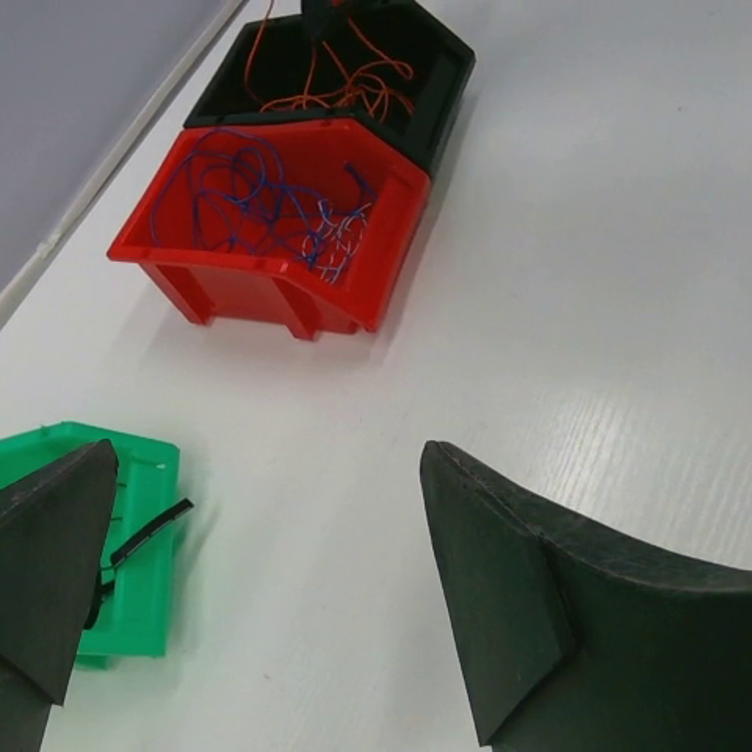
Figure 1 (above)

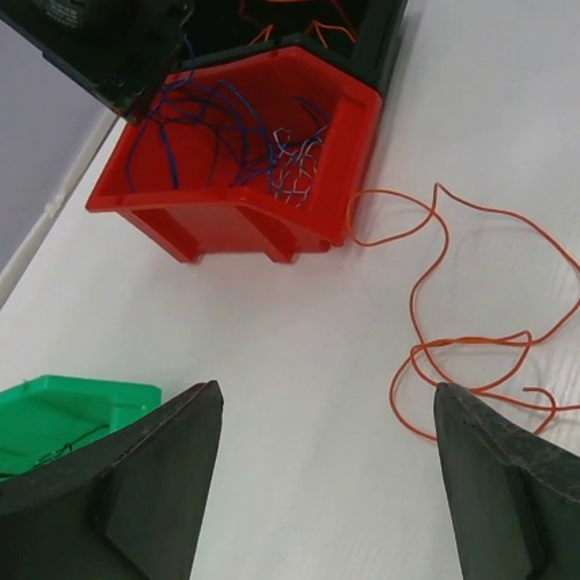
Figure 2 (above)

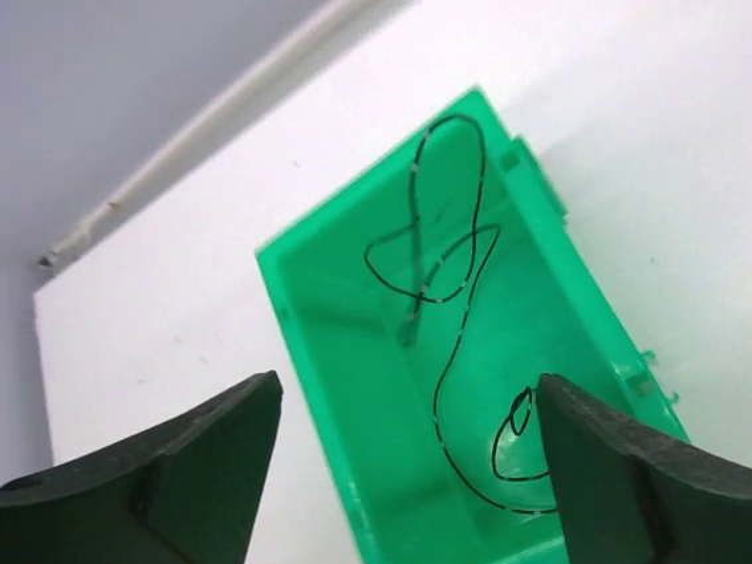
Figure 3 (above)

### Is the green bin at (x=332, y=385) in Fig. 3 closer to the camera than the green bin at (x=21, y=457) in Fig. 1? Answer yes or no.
Yes.

